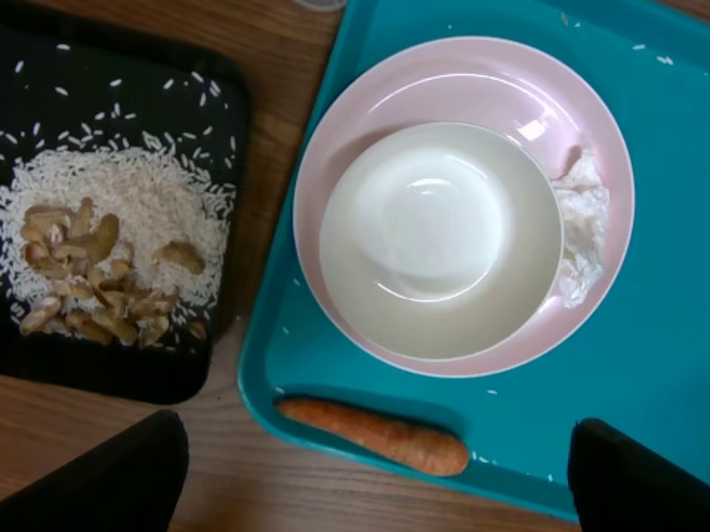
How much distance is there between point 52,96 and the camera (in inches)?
10.51

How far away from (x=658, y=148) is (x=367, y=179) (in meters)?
0.170

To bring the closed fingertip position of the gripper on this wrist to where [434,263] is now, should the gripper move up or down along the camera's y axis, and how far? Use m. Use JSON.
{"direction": "up", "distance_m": 0.035}

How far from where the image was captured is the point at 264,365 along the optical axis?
0.303m

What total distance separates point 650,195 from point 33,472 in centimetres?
43.0

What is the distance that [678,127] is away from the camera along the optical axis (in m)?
0.264

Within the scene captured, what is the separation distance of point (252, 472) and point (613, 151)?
0.299 metres

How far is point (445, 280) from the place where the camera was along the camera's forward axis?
283mm

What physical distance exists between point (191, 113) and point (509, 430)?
0.277 metres

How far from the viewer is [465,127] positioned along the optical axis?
0.769ft

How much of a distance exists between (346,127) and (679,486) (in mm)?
222

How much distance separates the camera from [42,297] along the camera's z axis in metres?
0.294

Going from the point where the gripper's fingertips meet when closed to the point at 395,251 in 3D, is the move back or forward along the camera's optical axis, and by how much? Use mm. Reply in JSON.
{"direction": "forward", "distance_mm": 184}

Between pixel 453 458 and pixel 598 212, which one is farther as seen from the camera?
pixel 453 458

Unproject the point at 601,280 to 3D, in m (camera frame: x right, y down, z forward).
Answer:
(0.139, 0.008, 0.263)

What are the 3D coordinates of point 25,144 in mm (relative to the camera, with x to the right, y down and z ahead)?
(-181, -67, 273)

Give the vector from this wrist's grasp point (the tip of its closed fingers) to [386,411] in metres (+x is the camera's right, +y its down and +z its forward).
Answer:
(0.017, 0.061, 0.216)

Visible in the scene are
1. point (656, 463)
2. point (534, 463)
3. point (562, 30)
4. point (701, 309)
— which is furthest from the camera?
point (534, 463)

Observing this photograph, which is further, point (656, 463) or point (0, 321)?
point (0, 321)

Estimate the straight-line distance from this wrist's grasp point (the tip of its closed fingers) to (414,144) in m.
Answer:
0.191

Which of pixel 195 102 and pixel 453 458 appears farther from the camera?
pixel 453 458

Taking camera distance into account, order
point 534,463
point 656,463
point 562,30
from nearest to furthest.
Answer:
point 656,463
point 562,30
point 534,463

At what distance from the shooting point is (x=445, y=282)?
28.4 centimetres

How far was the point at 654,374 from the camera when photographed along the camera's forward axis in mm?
302

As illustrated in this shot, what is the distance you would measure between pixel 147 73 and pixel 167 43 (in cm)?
1.9

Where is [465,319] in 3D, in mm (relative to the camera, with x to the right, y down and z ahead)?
(64, 31, 275)

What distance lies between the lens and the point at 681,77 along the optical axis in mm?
258
